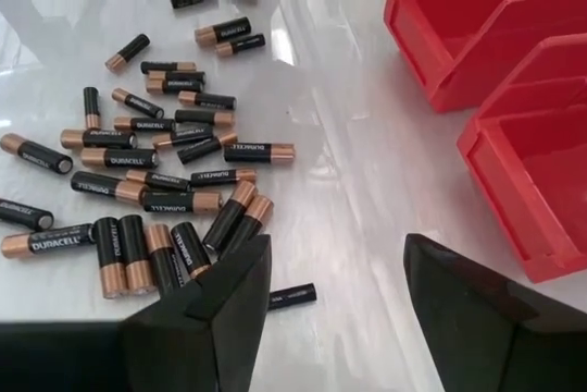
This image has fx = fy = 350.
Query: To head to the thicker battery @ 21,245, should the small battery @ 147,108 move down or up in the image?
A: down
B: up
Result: A
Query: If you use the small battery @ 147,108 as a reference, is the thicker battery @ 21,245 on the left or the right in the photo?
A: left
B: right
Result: A
